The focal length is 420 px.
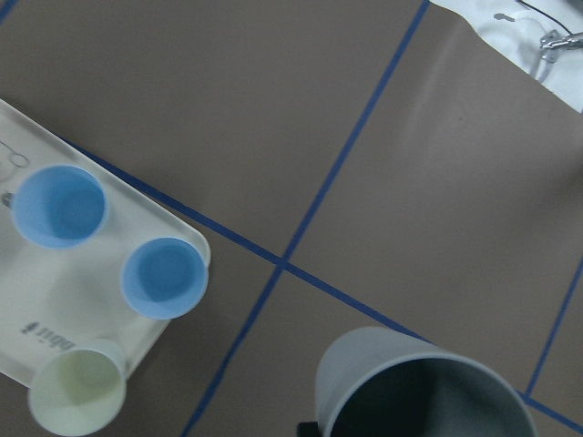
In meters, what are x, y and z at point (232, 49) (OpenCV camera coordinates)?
(-0.070, -0.201, 0.498)

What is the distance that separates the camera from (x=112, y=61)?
0.46m

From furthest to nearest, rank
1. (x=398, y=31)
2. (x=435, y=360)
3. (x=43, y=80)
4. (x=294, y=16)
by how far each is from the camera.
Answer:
(x=398, y=31), (x=294, y=16), (x=43, y=80), (x=435, y=360)

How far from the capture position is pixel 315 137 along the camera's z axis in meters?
0.52

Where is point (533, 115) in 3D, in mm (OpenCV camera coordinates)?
(342, -150, 598)

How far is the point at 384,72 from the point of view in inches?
21.45

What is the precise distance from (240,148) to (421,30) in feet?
0.96

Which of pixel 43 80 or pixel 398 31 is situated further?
pixel 398 31

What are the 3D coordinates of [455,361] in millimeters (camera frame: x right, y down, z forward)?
(75, 64, 193)

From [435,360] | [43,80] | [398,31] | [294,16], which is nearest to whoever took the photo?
[435,360]

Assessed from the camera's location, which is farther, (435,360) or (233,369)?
(233,369)

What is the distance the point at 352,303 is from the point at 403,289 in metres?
0.07

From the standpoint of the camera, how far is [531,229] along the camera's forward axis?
1.943 feet

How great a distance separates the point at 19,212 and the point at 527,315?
0.62 metres

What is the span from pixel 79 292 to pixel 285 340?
232mm

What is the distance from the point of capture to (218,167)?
0.49 m

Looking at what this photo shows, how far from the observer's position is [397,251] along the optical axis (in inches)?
21.30

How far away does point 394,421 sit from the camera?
0.20 m

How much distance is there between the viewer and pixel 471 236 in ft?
1.86

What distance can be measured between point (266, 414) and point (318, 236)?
8.54 inches

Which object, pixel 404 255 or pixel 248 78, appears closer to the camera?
pixel 248 78

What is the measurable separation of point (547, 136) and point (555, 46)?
20.8 cm

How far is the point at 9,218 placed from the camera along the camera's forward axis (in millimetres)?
430
